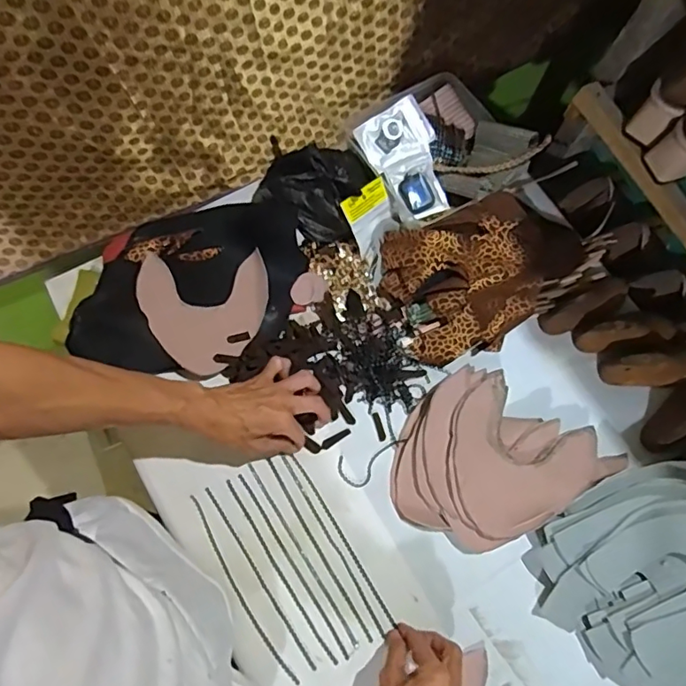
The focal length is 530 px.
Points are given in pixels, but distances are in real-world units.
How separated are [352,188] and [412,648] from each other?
0.554m

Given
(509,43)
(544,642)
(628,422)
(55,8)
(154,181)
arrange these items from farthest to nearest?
(509,43), (154,181), (628,422), (544,642), (55,8)

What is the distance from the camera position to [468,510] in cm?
63.0

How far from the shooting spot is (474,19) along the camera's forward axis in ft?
2.717

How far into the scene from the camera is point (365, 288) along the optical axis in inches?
27.99

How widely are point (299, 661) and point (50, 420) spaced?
1.262 feet

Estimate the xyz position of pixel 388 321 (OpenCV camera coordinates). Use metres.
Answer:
(0.060, -0.028, 0.710)

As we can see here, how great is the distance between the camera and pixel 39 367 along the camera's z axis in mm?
395

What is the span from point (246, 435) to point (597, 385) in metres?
0.480

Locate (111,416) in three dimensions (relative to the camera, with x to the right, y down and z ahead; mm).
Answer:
(-200, 64, 459)

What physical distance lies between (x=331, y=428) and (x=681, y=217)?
0.520 meters

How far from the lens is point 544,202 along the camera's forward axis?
821 mm

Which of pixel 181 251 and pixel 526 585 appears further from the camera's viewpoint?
pixel 181 251

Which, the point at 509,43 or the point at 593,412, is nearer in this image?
the point at 593,412

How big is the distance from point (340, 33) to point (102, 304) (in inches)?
18.89

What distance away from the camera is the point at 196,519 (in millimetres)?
626

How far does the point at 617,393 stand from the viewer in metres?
0.725

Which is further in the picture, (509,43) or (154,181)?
(509,43)

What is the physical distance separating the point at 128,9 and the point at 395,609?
720 mm

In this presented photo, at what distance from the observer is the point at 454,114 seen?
785 millimetres

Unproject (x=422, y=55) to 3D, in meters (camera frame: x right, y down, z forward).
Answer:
(0.124, -0.450, 0.845)

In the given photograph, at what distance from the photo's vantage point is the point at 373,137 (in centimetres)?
74.9

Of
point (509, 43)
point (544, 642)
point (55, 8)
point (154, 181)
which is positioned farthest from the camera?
point (509, 43)
